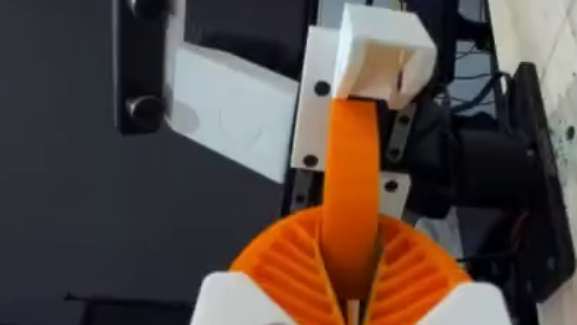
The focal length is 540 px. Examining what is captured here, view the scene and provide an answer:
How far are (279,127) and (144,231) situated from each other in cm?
225.4

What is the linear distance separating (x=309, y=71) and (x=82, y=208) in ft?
8.014

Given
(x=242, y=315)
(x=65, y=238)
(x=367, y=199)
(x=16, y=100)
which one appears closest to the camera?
(x=242, y=315)

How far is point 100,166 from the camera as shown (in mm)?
2605

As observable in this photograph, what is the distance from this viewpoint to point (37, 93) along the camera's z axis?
2818 mm

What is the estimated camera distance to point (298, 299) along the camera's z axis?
124 mm

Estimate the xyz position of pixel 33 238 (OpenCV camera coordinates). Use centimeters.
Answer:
(-109.9, 33.5, 243.8)

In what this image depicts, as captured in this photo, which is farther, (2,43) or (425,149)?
(2,43)

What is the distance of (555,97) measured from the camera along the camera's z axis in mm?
402

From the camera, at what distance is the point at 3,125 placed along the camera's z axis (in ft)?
8.963

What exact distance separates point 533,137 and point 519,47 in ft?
0.406

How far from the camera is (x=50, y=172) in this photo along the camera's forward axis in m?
2.596

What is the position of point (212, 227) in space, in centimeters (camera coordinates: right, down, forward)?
(-33.5, 29.0, 242.5)

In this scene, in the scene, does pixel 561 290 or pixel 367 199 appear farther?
pixel 561 290

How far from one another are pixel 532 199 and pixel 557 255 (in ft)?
0.186

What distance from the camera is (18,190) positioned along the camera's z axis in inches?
100.78

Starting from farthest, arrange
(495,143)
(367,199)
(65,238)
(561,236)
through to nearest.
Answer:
(65,238) → (495,143) → (561,236) → (367,199)

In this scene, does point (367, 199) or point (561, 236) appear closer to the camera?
point (367, 199)

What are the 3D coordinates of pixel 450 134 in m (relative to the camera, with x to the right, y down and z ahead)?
(0.123, -0.021, 0.401)

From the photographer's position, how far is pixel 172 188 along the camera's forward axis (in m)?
2.532

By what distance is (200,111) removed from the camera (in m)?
0.318

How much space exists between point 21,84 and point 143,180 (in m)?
0.855

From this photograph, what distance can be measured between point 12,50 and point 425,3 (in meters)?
2.636
